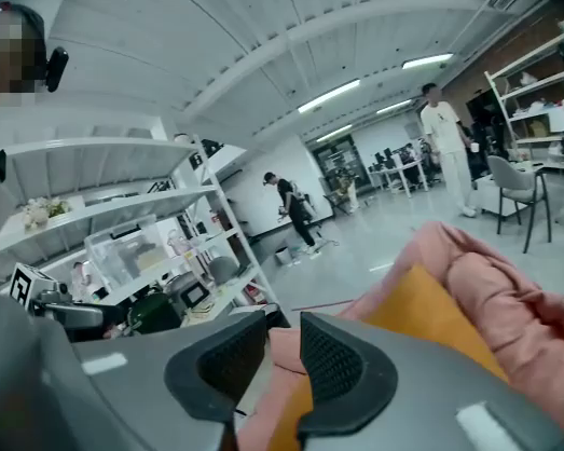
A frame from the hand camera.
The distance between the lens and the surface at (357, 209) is 4.25 m.
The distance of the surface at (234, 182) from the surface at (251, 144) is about 1.88 m.
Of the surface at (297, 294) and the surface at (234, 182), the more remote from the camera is the surface at (234, 182).
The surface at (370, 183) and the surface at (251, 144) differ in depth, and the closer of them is the surface at (251, 144).
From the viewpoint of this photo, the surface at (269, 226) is 5.38 m away.
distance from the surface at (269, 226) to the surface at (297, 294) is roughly 3.67 m
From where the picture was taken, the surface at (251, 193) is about 5.25 m away.
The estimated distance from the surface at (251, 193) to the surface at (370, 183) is 3.79 m.
